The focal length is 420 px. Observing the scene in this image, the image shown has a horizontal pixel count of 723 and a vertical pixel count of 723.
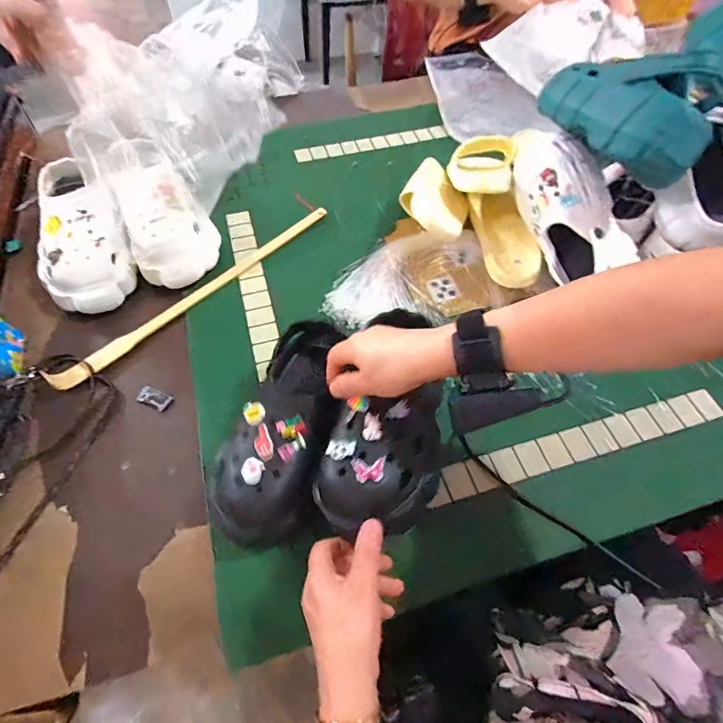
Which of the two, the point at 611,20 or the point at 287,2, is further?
the point at 287,2

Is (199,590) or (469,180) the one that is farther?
(469,180)

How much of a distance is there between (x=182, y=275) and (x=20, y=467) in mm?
304

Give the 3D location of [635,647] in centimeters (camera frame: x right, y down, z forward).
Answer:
(18.0, 18.8, 27.8)

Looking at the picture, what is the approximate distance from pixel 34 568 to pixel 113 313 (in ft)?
1.075

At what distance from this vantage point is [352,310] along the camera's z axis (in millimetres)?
596

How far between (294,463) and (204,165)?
0.454m

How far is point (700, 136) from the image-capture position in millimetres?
427

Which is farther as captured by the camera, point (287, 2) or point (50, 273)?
point (287, 2)

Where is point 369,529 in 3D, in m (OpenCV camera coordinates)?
(0.007, 0.142, 0.357)

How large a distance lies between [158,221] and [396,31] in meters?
1.138

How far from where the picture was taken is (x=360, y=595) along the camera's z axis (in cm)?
33.5

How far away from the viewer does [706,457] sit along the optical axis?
50.8 centimetres

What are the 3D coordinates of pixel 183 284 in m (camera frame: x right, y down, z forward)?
(-0.256, -0.110, 0.608)

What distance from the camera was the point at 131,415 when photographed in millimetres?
522

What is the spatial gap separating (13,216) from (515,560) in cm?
88.1

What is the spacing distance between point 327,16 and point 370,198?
65.53 inches

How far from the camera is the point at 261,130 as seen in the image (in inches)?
25.64

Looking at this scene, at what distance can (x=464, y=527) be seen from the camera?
46.0 cm

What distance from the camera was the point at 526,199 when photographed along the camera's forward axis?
0.591 m

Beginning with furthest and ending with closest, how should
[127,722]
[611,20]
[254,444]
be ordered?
[611,20], [127,722], [254,444]

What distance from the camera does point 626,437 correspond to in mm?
513

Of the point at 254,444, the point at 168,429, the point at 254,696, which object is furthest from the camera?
the point at 254,696
